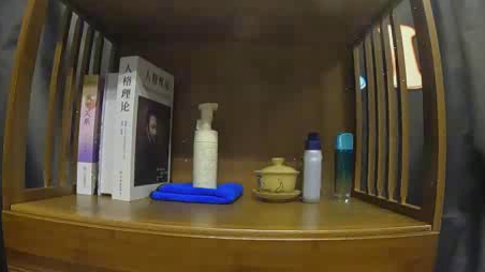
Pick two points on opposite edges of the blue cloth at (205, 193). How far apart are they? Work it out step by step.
True size ≈ 15.3 cm
Endpoints: (151, 193), (241, 193)
Size in pixels = 241 - 151 = 90 px
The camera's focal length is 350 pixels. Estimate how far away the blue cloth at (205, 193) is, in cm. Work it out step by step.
Distance = focal length × true size / size in pixels = 350 × 15.3 / 90 = 59.5 cm
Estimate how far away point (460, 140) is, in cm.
113.5
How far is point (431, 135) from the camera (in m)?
0.362
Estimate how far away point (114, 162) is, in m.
0.560
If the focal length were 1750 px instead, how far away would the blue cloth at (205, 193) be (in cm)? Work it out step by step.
Distance = focal length × true size / size in pixels = 1750 × 15.3 / 90 = 297.5 cm
